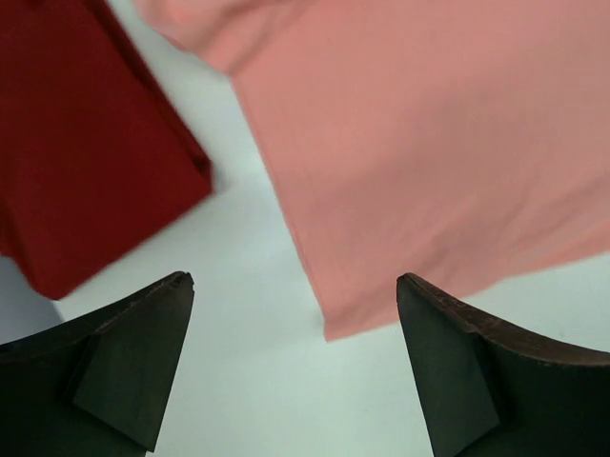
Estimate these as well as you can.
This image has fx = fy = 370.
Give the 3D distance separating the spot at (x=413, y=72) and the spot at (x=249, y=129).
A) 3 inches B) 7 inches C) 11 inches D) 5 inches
D)
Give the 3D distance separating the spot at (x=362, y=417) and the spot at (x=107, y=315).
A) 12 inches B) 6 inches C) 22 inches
A)
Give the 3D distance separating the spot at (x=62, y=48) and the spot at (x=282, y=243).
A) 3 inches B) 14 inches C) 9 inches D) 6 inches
C)
